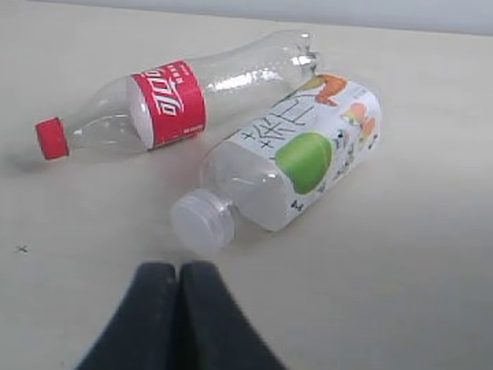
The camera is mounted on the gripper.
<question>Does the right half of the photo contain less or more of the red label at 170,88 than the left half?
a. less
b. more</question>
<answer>a. less</answer>
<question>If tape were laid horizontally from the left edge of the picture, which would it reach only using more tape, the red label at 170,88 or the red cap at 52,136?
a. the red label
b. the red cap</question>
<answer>a. the red label</answer>
